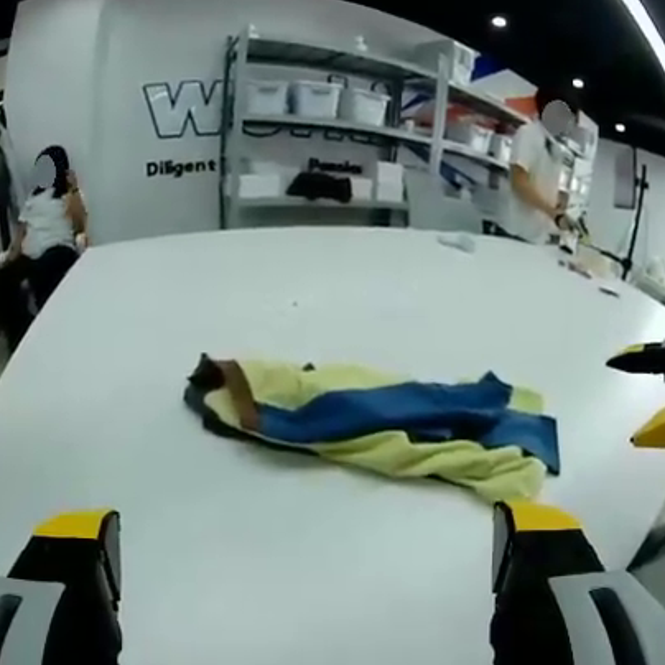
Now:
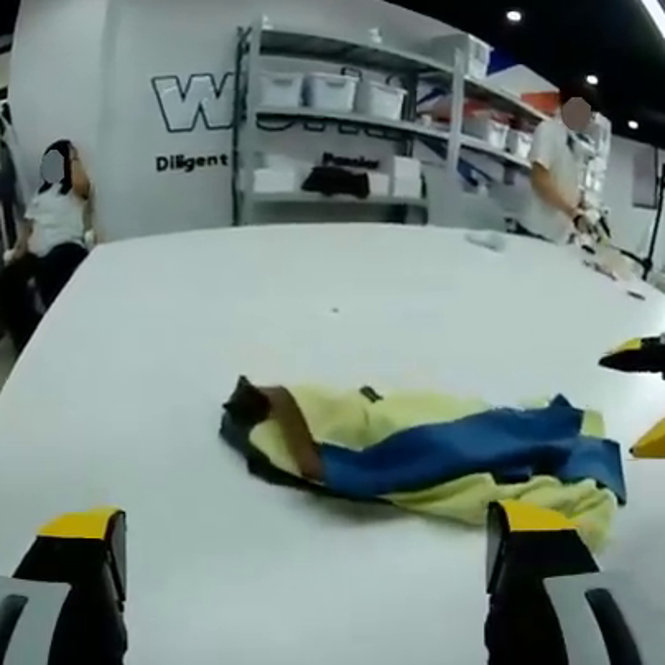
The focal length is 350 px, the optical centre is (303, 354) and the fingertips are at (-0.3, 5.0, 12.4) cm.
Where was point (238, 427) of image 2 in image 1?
[197, 394]
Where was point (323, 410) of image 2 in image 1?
[265, 378]
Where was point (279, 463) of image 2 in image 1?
[225, 419]
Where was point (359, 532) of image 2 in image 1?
[293, 478]
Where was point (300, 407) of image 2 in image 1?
[246, 375]
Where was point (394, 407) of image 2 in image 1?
[322, 376]
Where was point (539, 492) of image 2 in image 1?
[453, 453]
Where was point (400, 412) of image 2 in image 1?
[326, 380]
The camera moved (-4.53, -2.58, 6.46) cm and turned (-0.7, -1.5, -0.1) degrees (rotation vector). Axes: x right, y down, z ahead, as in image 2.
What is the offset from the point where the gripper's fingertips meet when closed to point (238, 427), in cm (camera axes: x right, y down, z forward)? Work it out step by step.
In image 1: (197, 394)
Lens distortion: small
Without the rotation = (197, 394) rotated by (0.7, 1.5, 0.1) degrees = (207, 389)
Shift in y = 389 − 427 = -38 px
Pixels from centre = 389 − 354 = 35 px
Depth = (focal length × move down − pixels from centre × move ahead) ÷ shift = (350 × (-2.58) − 35 × 6.46) ÷ (-38) = (-903 − 226.1) ÷ (-38) = -1129.1 ÷ (-38) = 29.7 cm
Right of the camera ≈ -5.7 cm
Down from the camera ≈ 6.3 cm
Offset = (right, down, depth) − fingertips = (-5.7, 6.3, 29.7) − (-0.3, 5.0, 12.4) = (-5.4, 1.3, 17.3) cm
Between the fingers? no
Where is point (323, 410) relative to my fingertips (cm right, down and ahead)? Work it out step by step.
In image 1: (265, 378)
Lens distortion: small
Without the rotation = (265, 378) rotated by (0.7, 1.5, 0.1) degrees = (274, 374)
Shift in x = 274 − 323 = -49 px
Pixels from centre = 274 − 303 = -29 px
Depth = (focal length × move right − pixels from centre × move ahead) ÷ shift = (350 × (-4.53) − (-29) × 6.46) ÷ (-49) = (-1585.5 − (-187.34)) ÷ (-49) = -1398.16 ÷ (-49) = 28.5 cm
Right of the camera = (x − centre x) × depth ÷ focal length = (323 − 303) × 28.5 ÷ 350 = 1.6 cm
Down from the camera = (y − centre y) × depth ÷ focal length = (410 − 354) × 28.5 ÷ 350 = 4.6 cm
Offset = (right, down, depth) − fingertips = (1.6, 4.6, 28.5) − (-0.3, 5.0, 12.4) = (1.9, -0.4, 16.1) cm
Between the fingers? no
